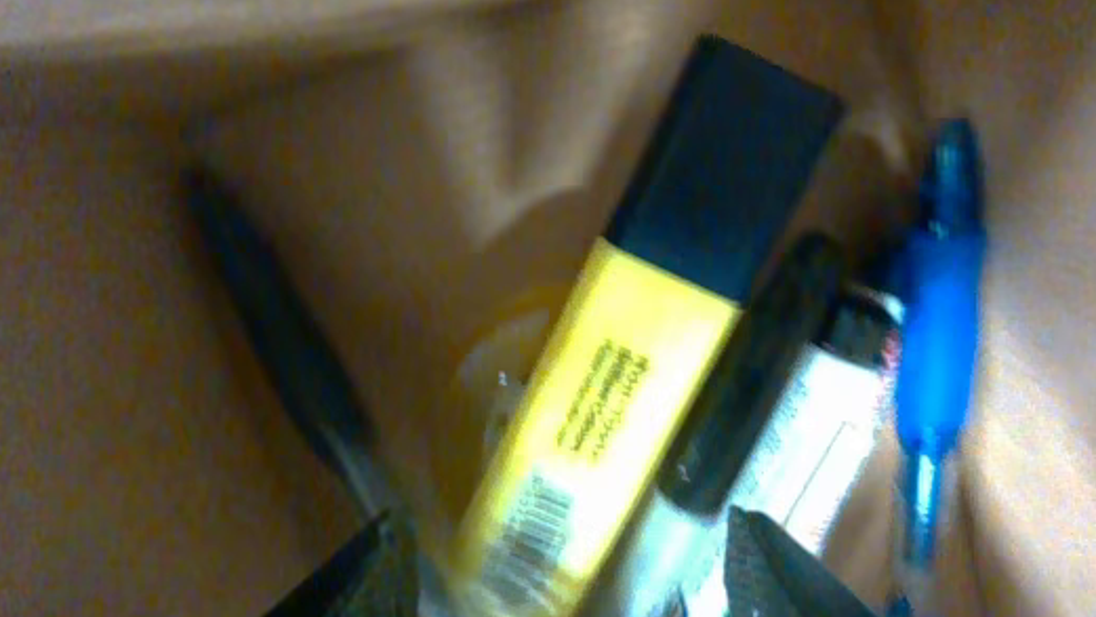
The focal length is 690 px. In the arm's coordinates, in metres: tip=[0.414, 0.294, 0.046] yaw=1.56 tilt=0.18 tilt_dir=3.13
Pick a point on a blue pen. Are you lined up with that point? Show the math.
Blue pen: pixel (945, 245)
Going straight down, the gripper lands at: (575, 484)
Error right in the image ≈ 0.060 m
Error up in the image ≈ 0.038 m
Image right, in the arm's axes = (cos(yaw), sin(yaw)) = (cos(1.56), sin(1.56)) = (0.011, 1.000)
Image up, in the arm's axes = (-sin(yaw), cos(yaw)) = (-1.000, 0.011)
Move = error right × image right + error up × image up = 0.060 × (0.011, 1.000) + 0.038 × (-1.000, 0.011) = (-0.037, 0.060) m
Target = tip + move = (0.414, 0.294) + (-0.037, 0.060) = (0.377, 0.354) m
Distance to move = √((-0.037)² + 0.060²) = 0.070 m
Lined up (within 0.02 m)? 0.070 ≥ 0.02, so no
